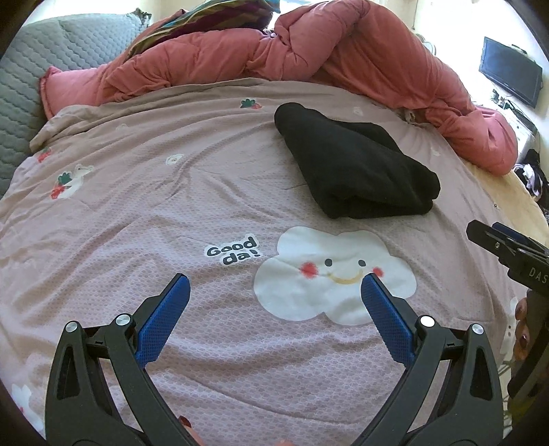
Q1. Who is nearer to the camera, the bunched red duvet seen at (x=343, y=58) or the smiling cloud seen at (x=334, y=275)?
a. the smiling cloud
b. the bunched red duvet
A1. a. the smiling cloud

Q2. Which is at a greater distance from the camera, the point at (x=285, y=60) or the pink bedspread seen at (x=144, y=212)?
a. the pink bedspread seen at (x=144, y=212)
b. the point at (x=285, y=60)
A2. b. the point at (x=285, y=60)

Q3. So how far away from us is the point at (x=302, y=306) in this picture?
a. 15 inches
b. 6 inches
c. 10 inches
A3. b. 6 inches

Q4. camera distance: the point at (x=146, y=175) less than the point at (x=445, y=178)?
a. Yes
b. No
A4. a. Yes

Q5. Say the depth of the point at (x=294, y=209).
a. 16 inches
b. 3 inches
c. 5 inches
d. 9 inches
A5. d. 9 inches

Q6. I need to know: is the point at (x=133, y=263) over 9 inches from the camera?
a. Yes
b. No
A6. b. No

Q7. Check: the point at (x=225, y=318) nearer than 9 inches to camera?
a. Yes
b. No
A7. a. Yes

